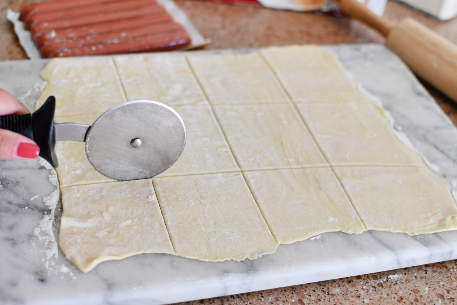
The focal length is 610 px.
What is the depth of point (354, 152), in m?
0.57
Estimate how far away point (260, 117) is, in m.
0.60
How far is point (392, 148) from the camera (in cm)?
58.3
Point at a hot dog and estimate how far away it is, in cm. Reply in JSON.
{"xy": [131, 45], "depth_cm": 68.6}
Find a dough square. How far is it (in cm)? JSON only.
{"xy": [213, 217], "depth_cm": 49.4}
